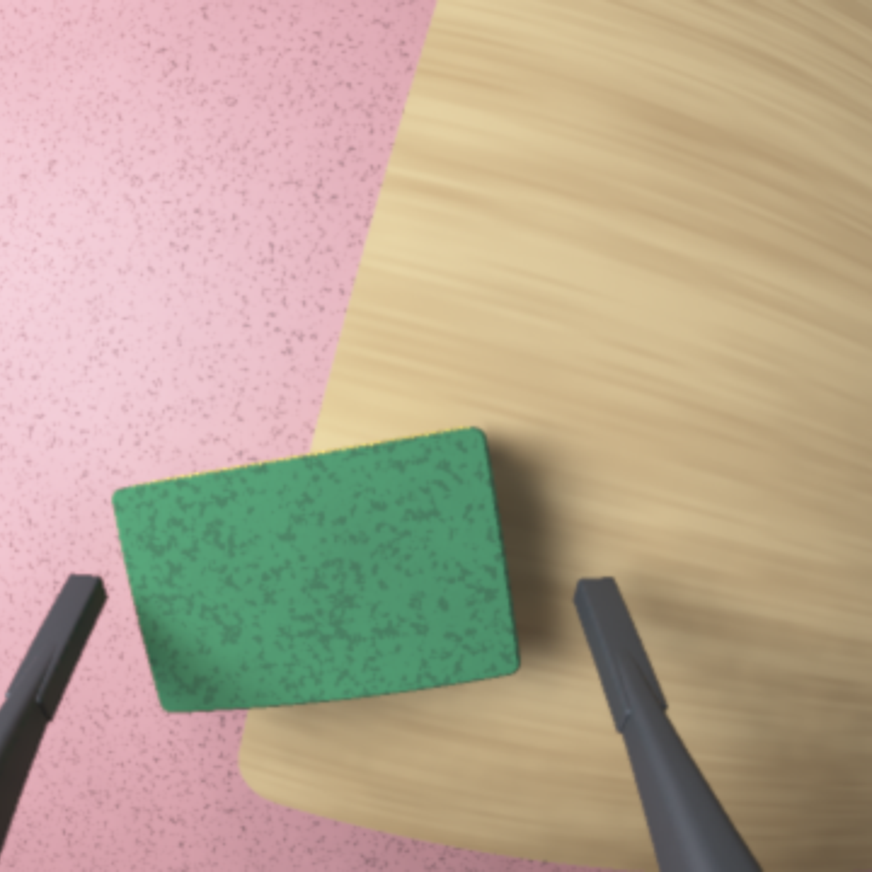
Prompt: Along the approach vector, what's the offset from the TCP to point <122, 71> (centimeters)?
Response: ~9.6cm

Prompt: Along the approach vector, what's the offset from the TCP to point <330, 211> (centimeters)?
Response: ~6.8cm

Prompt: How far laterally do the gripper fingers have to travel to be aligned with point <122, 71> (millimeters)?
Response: left 70mm

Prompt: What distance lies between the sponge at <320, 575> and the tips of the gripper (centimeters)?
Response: ~0.6cm

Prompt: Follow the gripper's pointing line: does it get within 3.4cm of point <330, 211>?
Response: no

